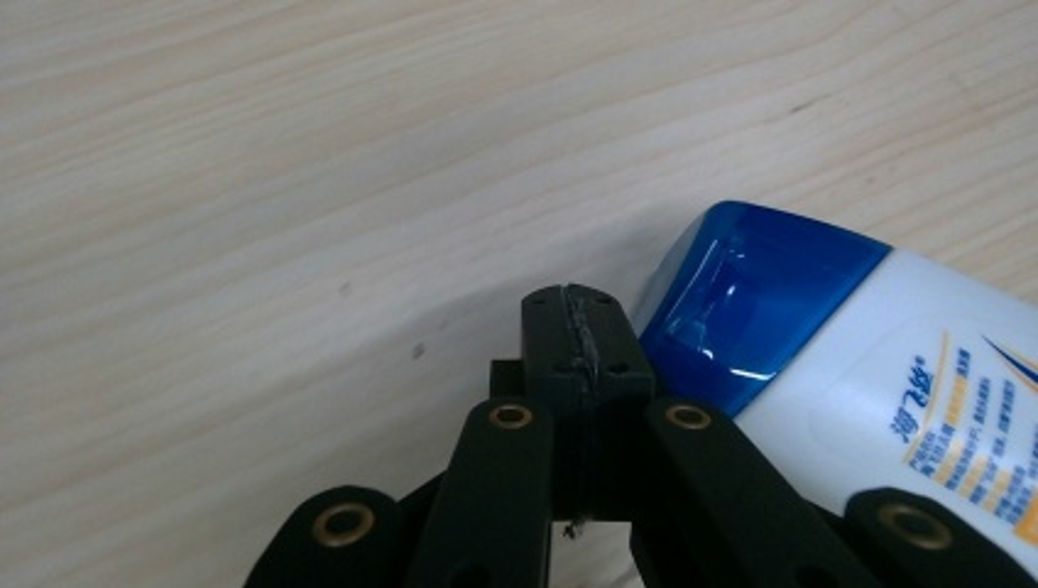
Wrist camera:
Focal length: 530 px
Prompt: From the camera, how far is the blue cap located at column 762, row 268 in cm? Digits only.
Response: 10.1

Prompt: How wide is the blue cap located at column 762, row 268 from the gripper's point of view in cm? Digits only.
Response: 2.9

